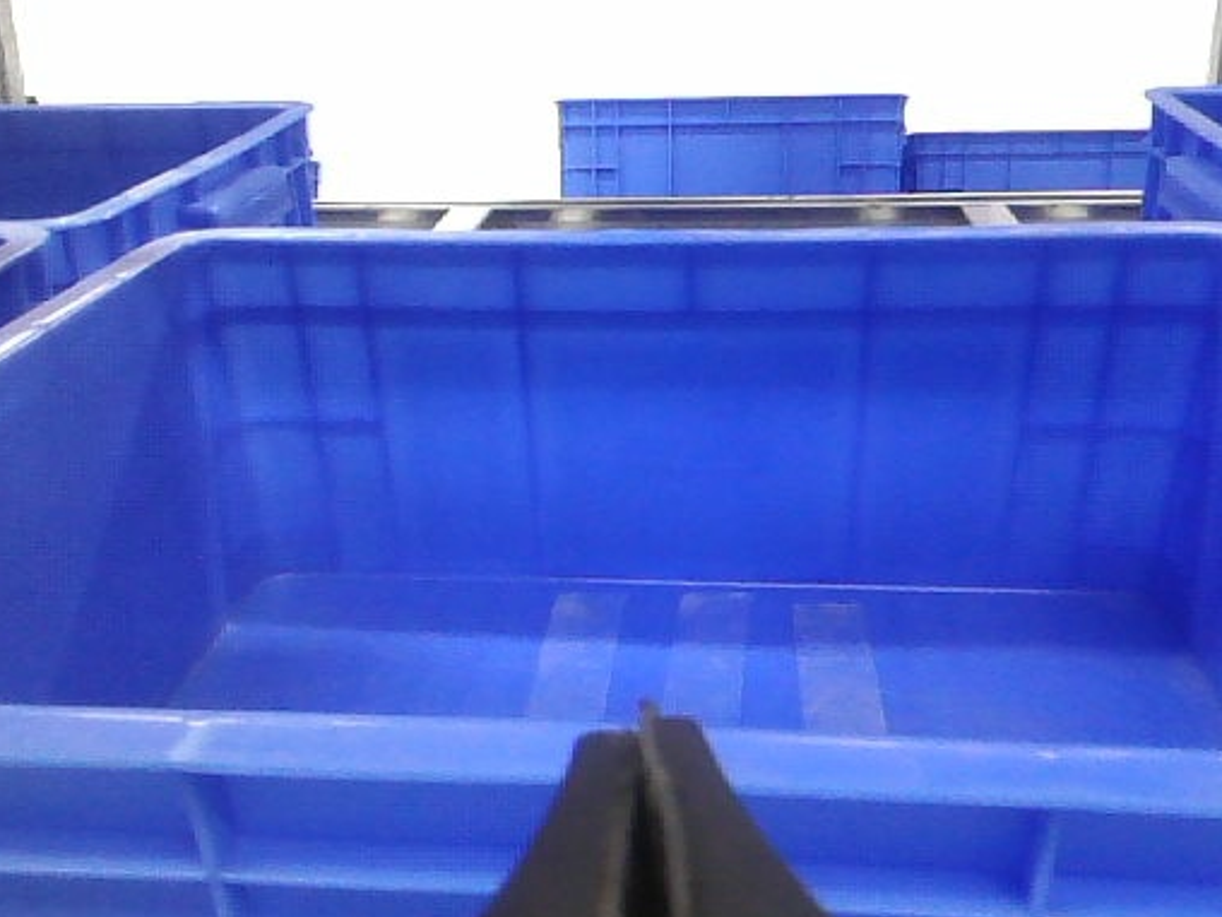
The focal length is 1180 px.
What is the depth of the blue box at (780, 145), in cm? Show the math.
Real size ≈ 42.1 cm
Edges: (562, 148), (903, 144)
Size in pixels = √((903 - 562)² + (148 - 144)²) = 341 px
Depth = focal length · real size / size in pixels = 1180 · 42.1 / 341 = 145.7 cm
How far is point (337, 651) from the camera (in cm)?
49.6
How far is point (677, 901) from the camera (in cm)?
8.2
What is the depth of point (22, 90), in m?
2.064
